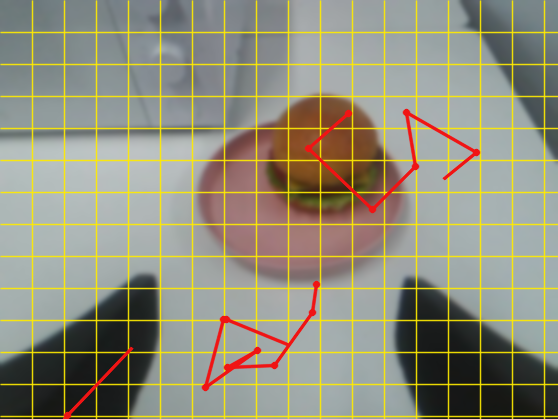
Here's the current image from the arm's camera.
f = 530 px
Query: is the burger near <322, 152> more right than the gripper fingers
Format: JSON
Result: {"value": true}
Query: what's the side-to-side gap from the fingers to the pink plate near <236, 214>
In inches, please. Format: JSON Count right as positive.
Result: {"right_in": -1.2}
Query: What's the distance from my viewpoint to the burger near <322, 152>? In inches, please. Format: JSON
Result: {"value_in": 15.6}
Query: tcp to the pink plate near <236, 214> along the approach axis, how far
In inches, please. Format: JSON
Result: {"value_in": 12.4}
